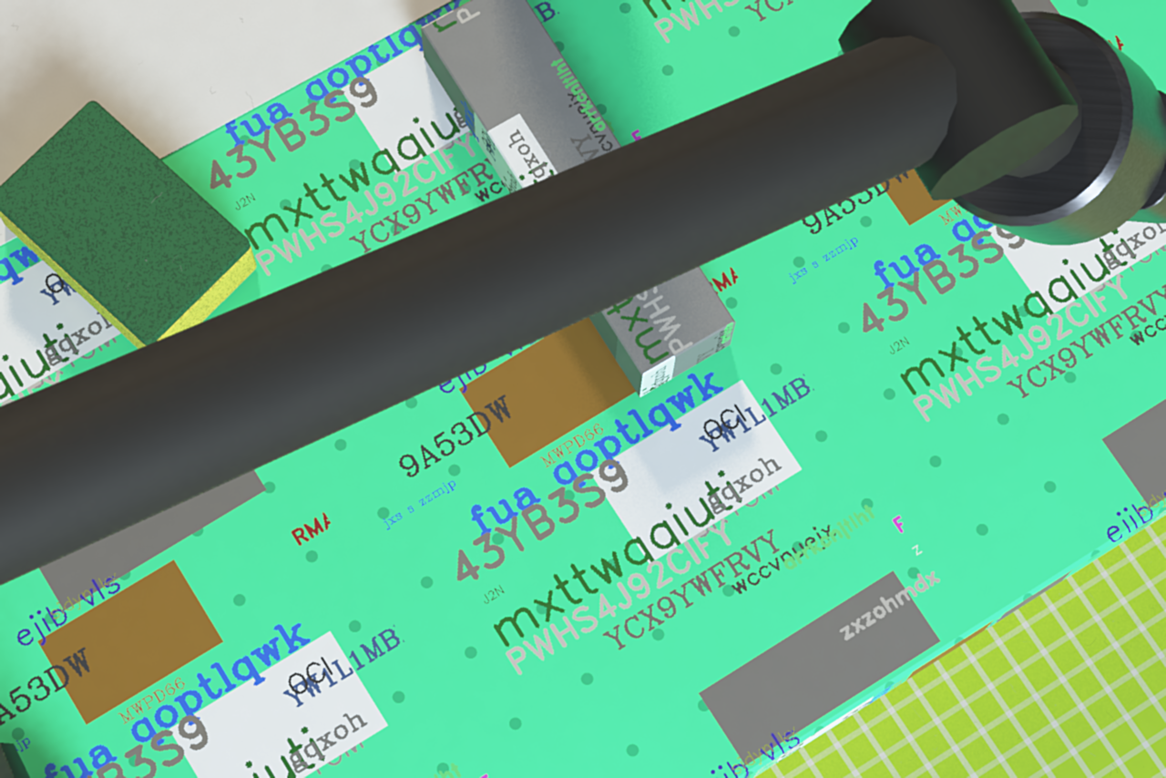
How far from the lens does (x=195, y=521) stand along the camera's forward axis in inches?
47.05

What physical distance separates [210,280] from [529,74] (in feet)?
0.56

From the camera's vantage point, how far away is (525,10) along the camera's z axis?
1.23 metres

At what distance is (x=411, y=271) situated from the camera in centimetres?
72.9

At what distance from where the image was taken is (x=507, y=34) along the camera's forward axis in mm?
1222

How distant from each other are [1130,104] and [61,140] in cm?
51.2

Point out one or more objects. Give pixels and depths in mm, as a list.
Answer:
- sponge (124, 229): 1194 mm

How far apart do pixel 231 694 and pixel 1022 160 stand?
0.47m

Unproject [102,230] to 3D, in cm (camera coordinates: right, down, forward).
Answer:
(-21.2, -7.0, 119.4)

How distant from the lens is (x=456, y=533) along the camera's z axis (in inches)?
47.08

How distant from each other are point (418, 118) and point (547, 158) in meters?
0.08

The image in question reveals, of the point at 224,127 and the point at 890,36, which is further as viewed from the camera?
the point at 224,127

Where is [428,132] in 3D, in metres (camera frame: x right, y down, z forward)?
(-0.071, -0.118, 1.247)

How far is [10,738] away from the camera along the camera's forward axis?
45.98 inches

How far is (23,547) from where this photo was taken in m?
0.67

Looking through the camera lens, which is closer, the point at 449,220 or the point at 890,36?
the point at 449,220

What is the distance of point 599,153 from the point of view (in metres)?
1.21

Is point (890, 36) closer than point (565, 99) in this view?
Yes
